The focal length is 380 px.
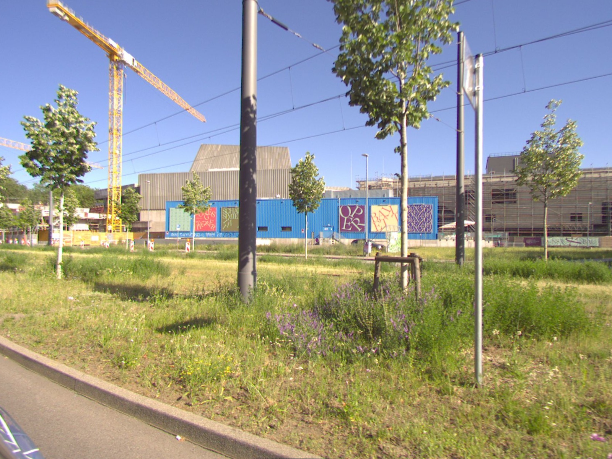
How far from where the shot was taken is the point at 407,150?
5.35 meters

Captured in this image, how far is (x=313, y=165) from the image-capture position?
21.2 m

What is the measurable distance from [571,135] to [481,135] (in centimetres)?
1348

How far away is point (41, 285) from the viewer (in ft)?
34.3

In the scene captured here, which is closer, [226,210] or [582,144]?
[582,144]

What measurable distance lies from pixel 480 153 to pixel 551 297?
9.74 ft

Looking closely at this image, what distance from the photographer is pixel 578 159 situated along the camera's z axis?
1372 centimetres

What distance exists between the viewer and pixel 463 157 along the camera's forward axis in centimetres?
1607

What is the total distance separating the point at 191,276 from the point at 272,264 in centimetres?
604

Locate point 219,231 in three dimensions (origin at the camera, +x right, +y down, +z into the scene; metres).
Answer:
(-15.69, 0.39, 69.23)

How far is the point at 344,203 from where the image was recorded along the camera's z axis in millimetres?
64071

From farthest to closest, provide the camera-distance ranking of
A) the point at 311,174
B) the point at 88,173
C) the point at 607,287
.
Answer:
the point at 311,174 > the point at 88,173 > the point at 607,287

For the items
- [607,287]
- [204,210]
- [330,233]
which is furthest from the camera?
[330,233]

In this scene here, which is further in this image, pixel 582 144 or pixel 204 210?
pixel 204 210

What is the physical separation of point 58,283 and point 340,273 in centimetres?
923

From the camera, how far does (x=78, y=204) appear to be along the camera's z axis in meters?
41.3

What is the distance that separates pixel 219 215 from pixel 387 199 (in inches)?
1180

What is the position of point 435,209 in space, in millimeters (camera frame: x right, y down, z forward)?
(20543, -3071, 60593)

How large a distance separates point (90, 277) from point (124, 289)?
8.89ft

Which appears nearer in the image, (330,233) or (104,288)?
(104,288)

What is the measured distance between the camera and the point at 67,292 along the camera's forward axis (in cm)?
951

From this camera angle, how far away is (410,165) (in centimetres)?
548

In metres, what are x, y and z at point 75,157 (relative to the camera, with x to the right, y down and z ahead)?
(-7.10, -2.14, 11.67)
